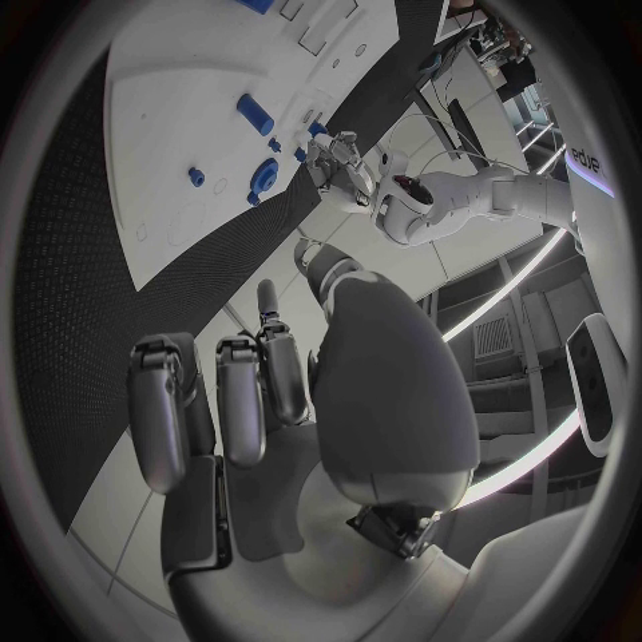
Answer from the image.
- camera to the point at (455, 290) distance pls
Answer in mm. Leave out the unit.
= 2368
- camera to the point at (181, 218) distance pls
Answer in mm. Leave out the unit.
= 179
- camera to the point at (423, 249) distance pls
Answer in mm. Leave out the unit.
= 1222
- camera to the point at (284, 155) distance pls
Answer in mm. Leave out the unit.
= 287
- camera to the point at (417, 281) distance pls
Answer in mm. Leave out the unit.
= 1364
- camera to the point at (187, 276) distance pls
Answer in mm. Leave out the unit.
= 317
